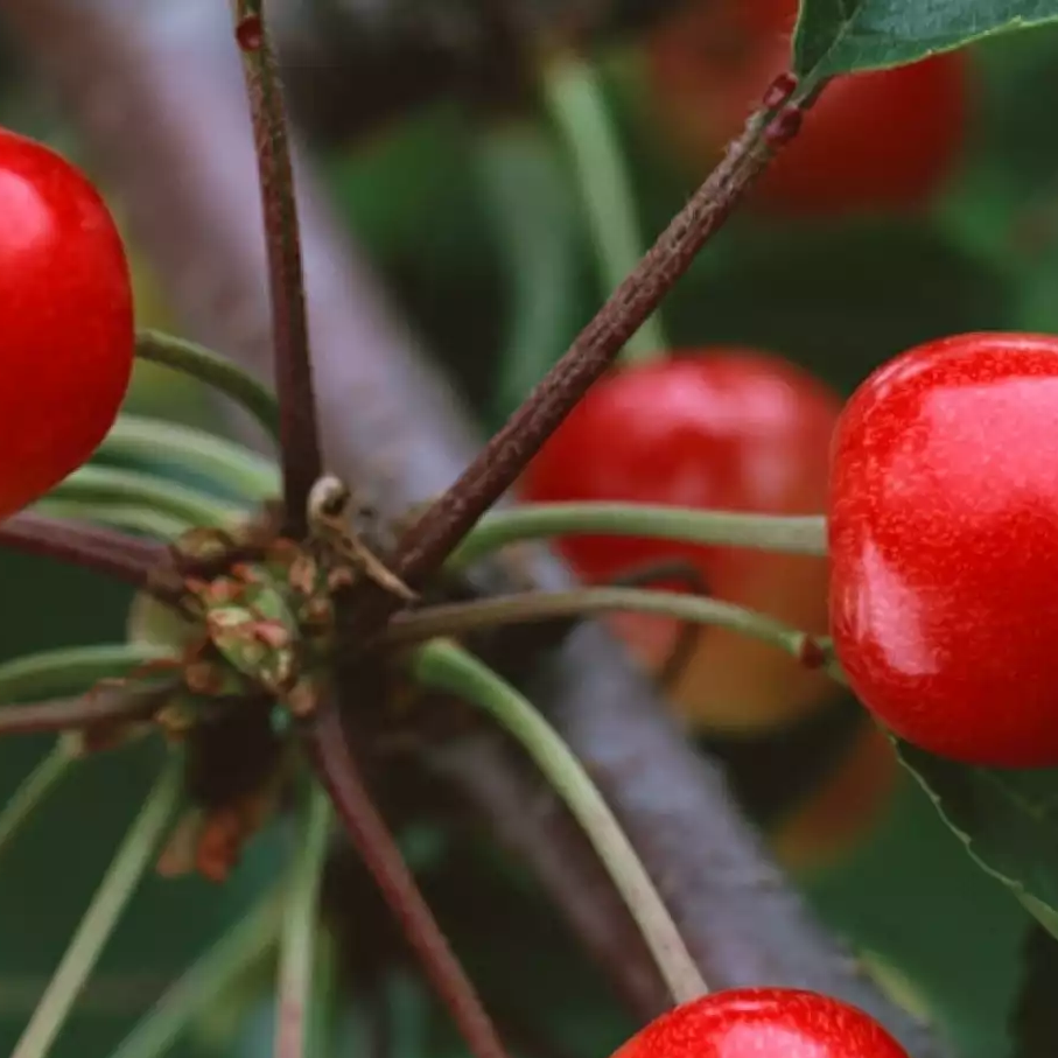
Which is the more faraway one, the green cherry stem seen at (600, 603) or the point at (1046, 618)?
=> green cherry stem seen at (600, 603)
How far away does the point at (28, 453) sit from the point where this was shot, in inches? Round it.
=> 6
Please tell me the depth of the point at (972, 502) as seen from the camera. In inches, please. Round it.
=> 6
does the camera sit more than 10 inches from the point at (955, 622)
Write 1 for yes and 0 for no.
=> 0
